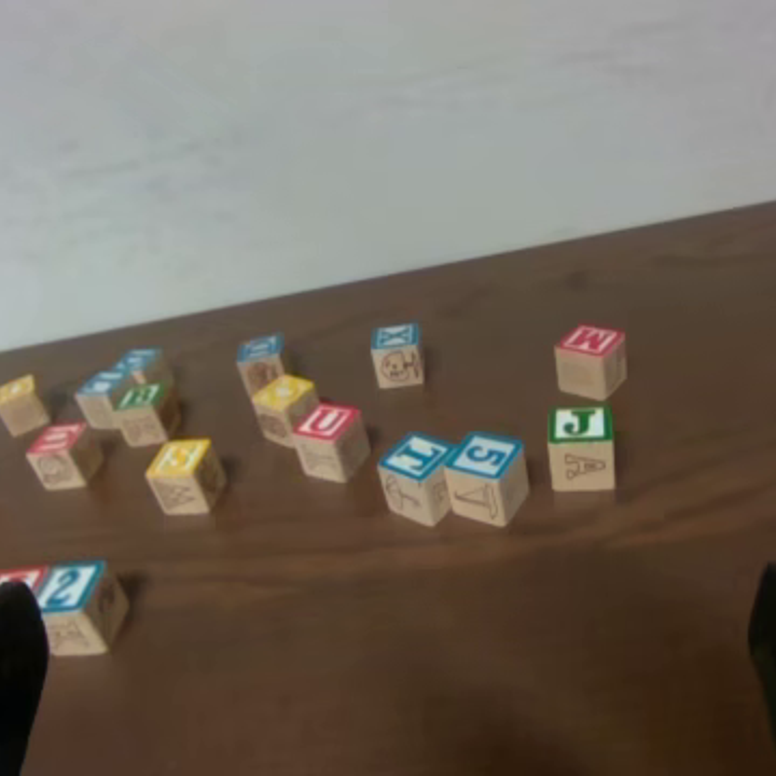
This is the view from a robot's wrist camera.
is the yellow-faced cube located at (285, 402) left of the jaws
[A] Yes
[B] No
[A]

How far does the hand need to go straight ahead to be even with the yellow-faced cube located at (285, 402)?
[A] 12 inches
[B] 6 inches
[A]

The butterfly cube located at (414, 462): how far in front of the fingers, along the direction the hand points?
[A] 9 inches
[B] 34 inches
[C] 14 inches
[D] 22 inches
[A]

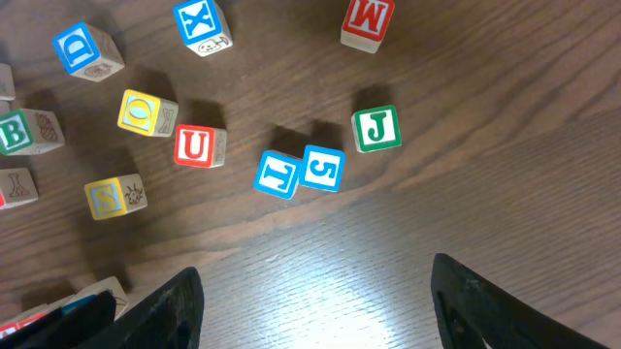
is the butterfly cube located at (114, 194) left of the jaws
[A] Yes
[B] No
[A]

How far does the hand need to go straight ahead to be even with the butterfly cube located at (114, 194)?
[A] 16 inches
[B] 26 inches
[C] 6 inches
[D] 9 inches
[C]

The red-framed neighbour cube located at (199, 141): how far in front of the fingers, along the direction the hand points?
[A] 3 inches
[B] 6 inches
[B]

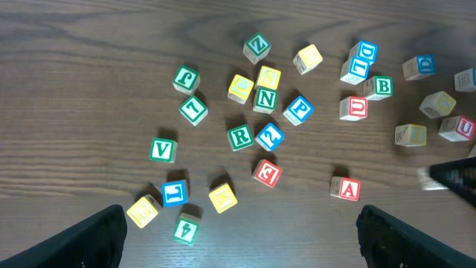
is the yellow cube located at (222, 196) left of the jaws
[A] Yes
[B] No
[A]

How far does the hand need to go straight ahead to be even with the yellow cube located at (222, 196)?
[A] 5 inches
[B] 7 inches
[B]

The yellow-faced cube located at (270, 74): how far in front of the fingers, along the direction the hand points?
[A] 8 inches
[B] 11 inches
[B]

